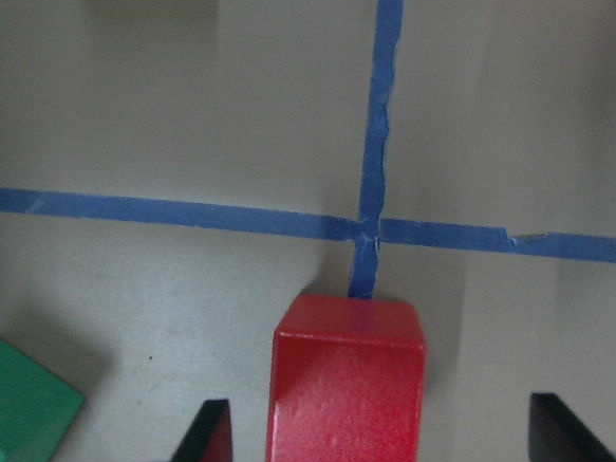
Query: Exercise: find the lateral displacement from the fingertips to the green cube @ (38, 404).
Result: left by 13.1 centimetres
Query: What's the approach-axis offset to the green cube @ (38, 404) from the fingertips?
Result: approx. 3.2 centimetres
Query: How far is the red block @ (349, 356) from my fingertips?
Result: approx. 2.1 centimetres
